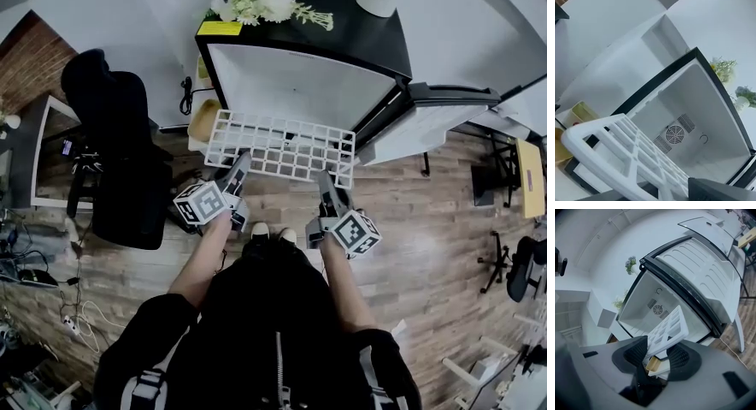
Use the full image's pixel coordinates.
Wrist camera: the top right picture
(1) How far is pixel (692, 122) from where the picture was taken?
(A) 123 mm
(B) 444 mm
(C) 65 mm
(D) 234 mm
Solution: (B)
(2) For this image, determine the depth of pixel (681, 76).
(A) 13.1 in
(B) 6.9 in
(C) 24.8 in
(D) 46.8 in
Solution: (A)
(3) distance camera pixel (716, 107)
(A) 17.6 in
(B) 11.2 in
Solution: (B)
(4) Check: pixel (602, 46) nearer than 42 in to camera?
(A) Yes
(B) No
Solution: (A)
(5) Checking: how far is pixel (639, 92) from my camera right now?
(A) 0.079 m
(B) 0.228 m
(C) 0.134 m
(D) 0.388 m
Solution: (B)
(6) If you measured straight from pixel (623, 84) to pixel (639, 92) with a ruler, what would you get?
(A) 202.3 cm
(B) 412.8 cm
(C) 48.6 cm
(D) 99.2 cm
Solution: (C)
